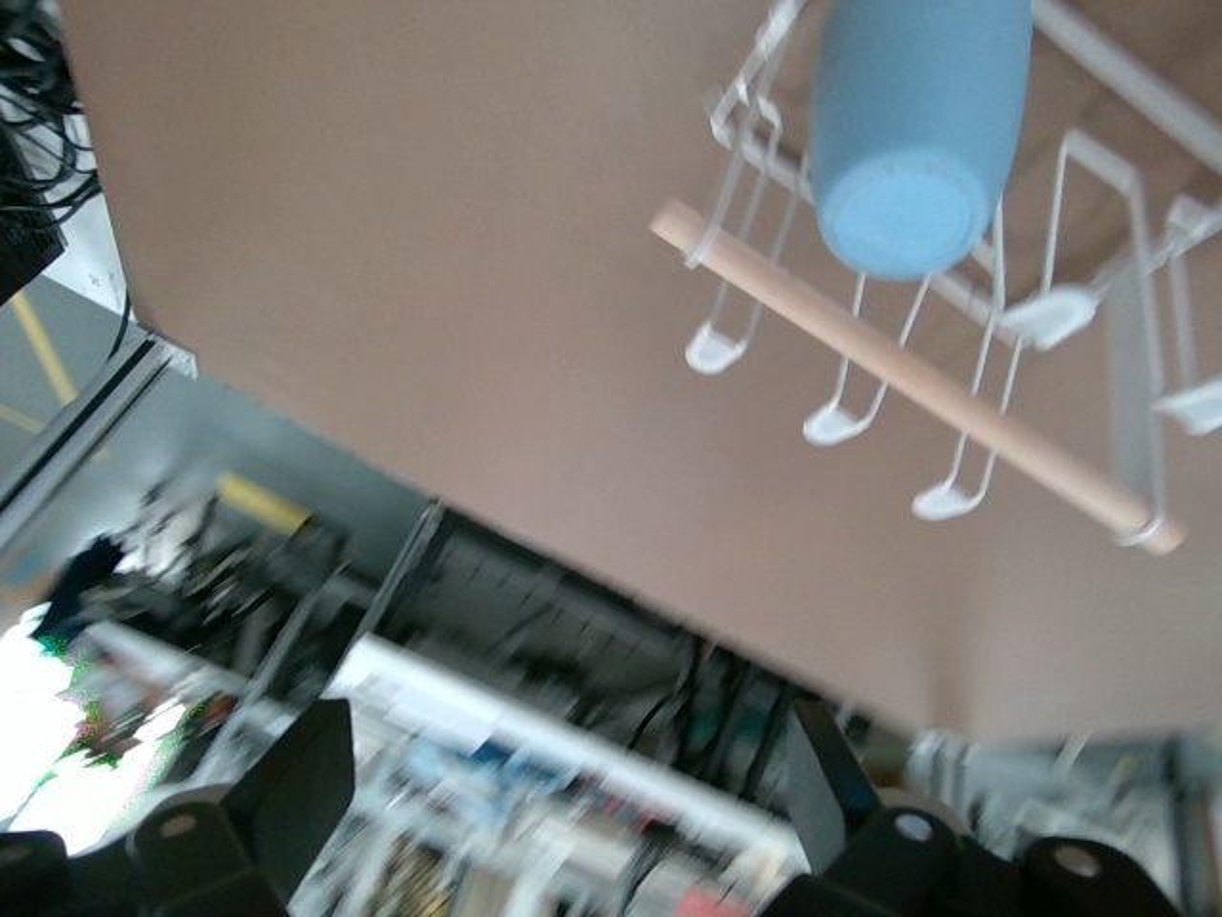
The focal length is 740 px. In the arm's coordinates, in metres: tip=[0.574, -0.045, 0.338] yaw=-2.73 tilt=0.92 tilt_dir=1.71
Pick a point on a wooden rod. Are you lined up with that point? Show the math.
Wooden rod: pixel (732, 258)
Going straight down, the gripper lands at: (743, 269)
Offset right in the picture ≈ -0.004 m
Offset up in the picture ≈ 0.003 m
Picture right, in the arm's axes = (cos(yaw), sin(yaw)) = (cos(-2.73), sin(-2.73)) = (-0.916, -0.400)
Picture up, in the arm's axes = (-sin(yaw), cos(yaw)) = (0.400, -0.916)
Move = offset right × picture right + offset up × picture up = -0.004 × (-0.916, -0.400) + 0.003 × (0.400, -0.916) = (0.005, -0.001) m
Target = tip + move = (0.574, -0.045) + (0.005, -0.001) = (0.579, -0.046) m
Length of the move = √(0.005² + (-0.001)²) = 0.005 m
Lined up (within 0.02 m)? 0.005 < 0.02, so yes
